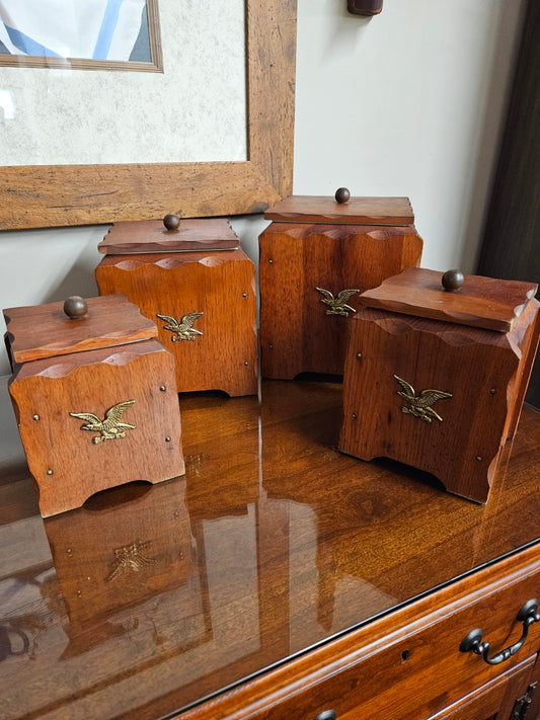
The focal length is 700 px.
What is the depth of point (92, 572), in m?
0.554
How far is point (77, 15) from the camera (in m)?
0.725
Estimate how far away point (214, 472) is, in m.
0.663
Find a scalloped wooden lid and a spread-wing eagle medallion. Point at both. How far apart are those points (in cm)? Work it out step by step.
Scalloped wooden lid: at (74, 332), depth ≈ 59.1 cm
Spread-wing eagle medallion: at (107, 423), depth ≈ 59.6 cm
Gap across the image ≈ 8.2 cm
Depth gap = 59.6 - 59.1 = 0.5 cm
Total distance = √(gap across the image² + depth gap²) = √(8.2² + 0.5²) = 8.2 cm
